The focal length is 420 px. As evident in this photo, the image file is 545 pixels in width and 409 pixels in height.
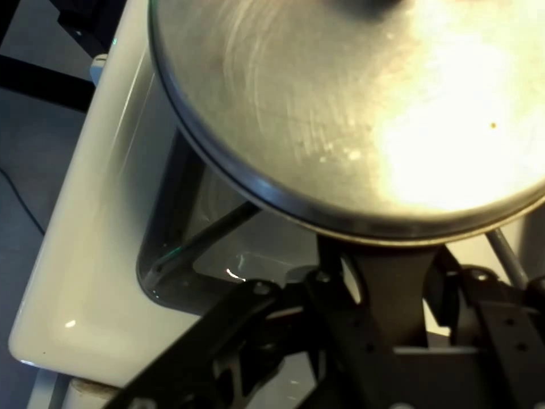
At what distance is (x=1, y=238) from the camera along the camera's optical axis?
121.0 cm

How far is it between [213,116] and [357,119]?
0.039m

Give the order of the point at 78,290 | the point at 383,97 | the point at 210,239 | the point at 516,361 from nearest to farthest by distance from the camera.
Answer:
1. the point at 516,361
2. the point at 383,97
3. the point at 210,239
4. the point at 78,290

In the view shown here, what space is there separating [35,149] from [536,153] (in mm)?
1349

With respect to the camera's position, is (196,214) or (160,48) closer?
(160,48)

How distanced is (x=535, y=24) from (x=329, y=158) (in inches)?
2.81

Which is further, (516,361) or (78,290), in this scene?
(78,290)

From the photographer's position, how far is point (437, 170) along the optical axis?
0.111 m

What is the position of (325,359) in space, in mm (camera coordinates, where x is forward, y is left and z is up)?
(103, -13, -39)

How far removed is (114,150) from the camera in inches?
8.99

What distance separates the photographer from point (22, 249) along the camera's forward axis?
120.2cm

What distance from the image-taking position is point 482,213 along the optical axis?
110 mm

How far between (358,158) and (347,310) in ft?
0.132

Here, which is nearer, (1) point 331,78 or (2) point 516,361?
(2) point 516,361

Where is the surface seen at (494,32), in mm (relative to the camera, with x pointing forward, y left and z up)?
(114, -63, 49)

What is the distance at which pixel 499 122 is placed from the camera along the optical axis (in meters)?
0.112

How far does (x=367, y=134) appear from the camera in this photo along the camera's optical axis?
112mm

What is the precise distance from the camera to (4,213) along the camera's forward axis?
47.96 inches

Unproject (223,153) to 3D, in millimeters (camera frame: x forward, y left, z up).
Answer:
(116, 13, 14)

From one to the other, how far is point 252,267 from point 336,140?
13.1 cm

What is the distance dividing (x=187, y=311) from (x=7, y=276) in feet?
3.930

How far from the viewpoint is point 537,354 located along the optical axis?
8.2cm

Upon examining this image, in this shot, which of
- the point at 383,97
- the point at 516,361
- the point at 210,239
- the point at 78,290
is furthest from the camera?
the point at 78,290
